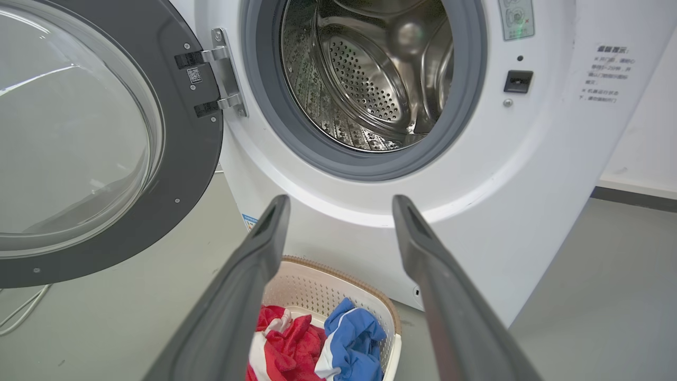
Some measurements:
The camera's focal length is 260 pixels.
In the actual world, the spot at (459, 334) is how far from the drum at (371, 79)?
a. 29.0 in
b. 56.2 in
a
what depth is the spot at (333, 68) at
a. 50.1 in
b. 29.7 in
b
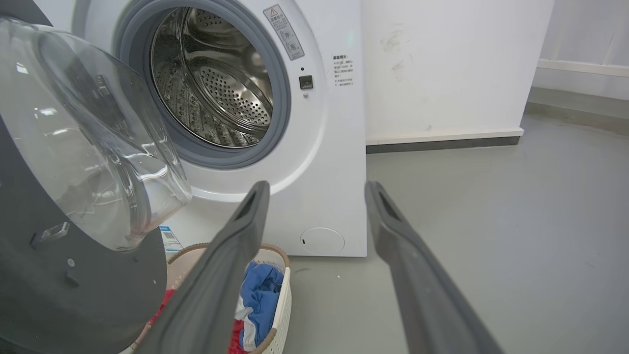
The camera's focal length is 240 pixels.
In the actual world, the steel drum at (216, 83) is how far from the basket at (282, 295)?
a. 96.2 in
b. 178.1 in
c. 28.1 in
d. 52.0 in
c
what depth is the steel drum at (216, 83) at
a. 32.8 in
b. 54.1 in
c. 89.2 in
a
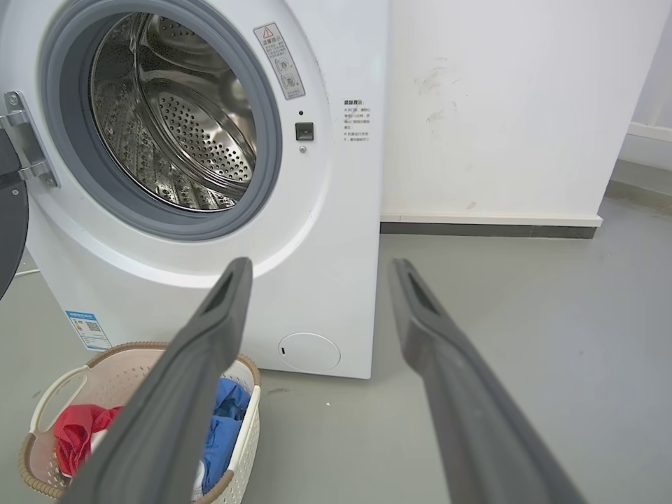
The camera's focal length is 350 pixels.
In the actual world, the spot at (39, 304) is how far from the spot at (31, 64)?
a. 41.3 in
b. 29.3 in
b
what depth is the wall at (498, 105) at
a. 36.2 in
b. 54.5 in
a
